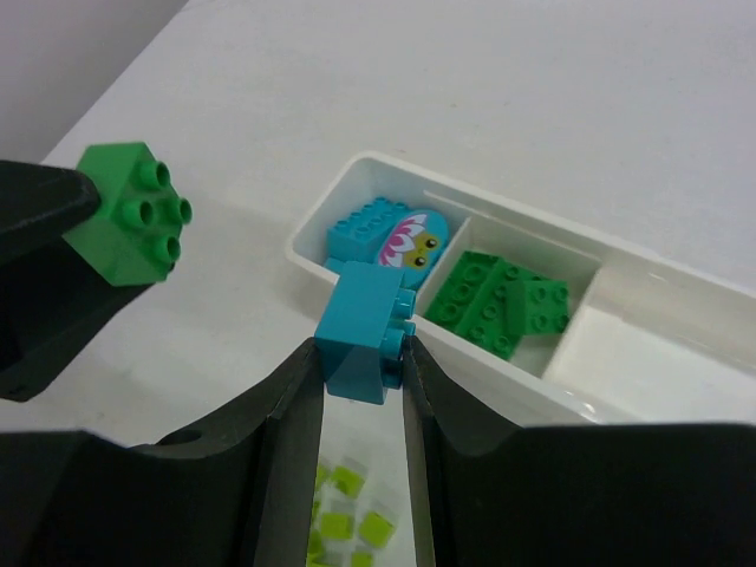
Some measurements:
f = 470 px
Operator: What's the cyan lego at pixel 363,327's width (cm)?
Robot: 2.4
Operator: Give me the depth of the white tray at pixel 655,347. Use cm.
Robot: 27.9
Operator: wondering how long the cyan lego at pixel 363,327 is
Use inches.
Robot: 1.7
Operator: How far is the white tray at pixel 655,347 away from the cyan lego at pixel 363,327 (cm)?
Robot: 22.6
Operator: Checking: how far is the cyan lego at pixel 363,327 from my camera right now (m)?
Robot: 0.132
